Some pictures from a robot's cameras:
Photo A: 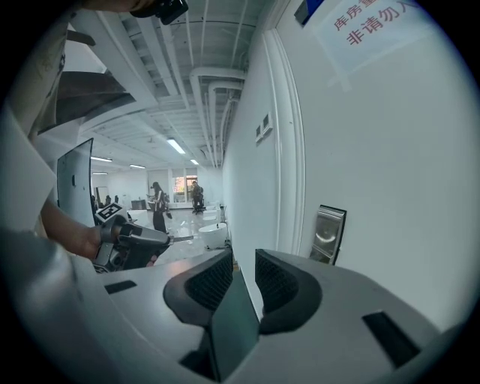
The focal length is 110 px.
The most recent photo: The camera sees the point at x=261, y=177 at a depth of sixty-one centimetres.
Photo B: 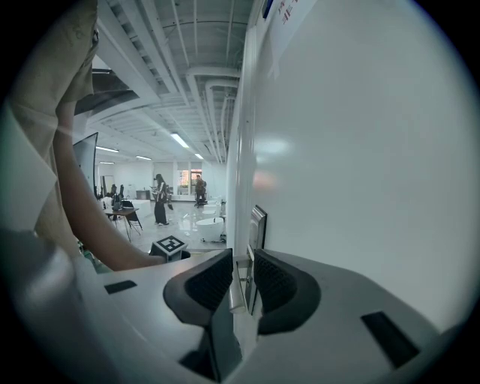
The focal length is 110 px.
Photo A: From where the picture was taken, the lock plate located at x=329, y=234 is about twenty-one centimetres away.
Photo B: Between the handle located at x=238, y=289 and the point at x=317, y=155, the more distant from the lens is the handle located at x=238, y=289.
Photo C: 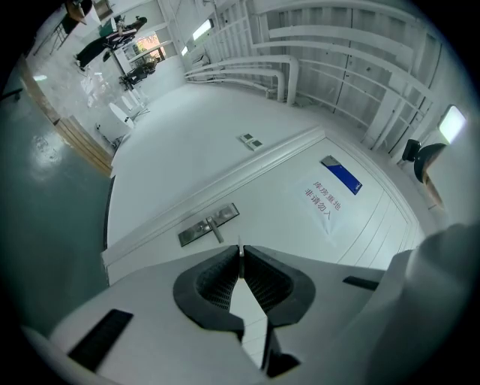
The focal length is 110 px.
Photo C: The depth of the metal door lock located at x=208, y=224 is fifty-three centimetres.
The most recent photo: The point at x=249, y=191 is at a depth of fifty-nine centimetres.
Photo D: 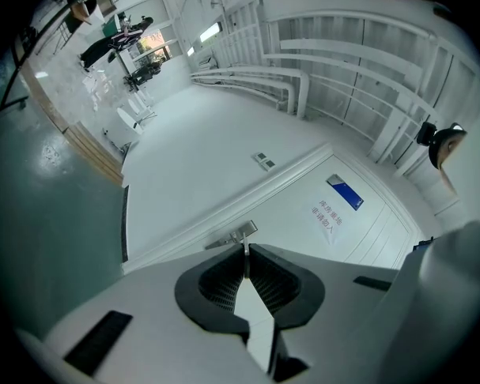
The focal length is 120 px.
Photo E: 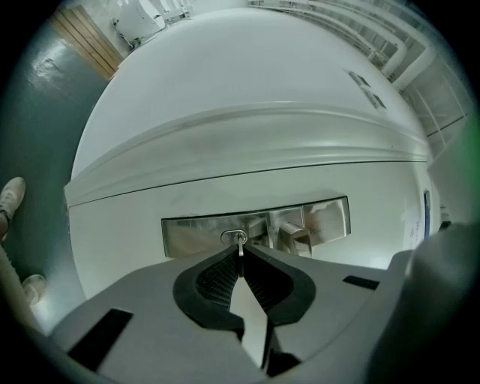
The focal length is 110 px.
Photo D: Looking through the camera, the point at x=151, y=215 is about ninety centimetres away.
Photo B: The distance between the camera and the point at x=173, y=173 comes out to three hundred eighty-one centimetres.
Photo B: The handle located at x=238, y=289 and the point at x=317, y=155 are twenty-two centimetres apart.
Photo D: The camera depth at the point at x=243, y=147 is one hundred six centimetres.
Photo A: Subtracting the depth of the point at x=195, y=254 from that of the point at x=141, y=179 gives one hundred twenty-four centimetres.
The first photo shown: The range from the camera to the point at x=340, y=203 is nineteen centimetres.
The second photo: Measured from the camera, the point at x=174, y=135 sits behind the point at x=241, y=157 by one hundred ninety-nine centimetres.
